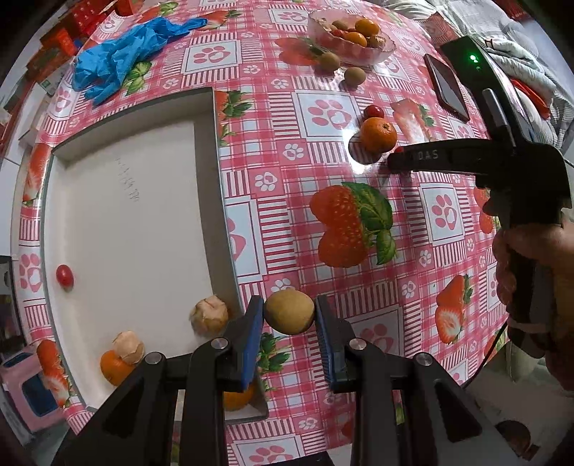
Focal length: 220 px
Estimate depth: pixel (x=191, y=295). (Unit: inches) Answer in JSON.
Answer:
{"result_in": 6.7}
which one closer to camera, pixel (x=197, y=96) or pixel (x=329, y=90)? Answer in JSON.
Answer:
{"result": "pixel (x=197, y=96)"}
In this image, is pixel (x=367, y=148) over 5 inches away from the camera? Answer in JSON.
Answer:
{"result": true}
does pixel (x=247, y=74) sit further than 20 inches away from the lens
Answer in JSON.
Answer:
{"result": false}
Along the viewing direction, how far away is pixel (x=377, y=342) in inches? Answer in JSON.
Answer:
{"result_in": 7.7}
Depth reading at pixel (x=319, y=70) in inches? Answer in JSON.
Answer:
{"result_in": 8.4}
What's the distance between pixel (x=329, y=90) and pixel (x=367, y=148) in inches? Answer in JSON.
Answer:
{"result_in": 3.5}
